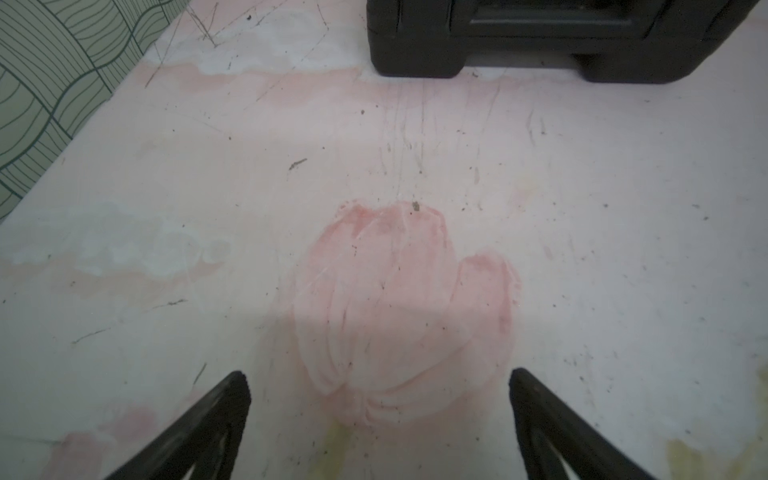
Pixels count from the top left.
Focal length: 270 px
the black case at (633,41) lateral displacement from the jaws ... Right: 16.5 centimetres.
Image-frame vertical shift to point the jaws at the black case at (633,41) ... Up.
fingers to the black case at (633,41) forward along the gripper's axis ... 14.6 centimetres.
